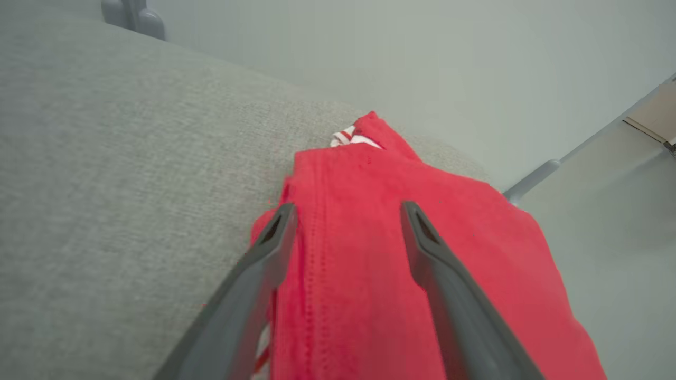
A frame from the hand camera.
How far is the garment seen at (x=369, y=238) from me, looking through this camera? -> 119 millimetres
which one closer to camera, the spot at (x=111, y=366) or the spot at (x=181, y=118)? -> the spot at (x=111, y=366)
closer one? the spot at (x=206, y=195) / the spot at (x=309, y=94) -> the spot at (x=206, y=195)
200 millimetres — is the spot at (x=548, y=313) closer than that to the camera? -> yes
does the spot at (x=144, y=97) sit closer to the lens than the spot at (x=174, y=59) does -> yes
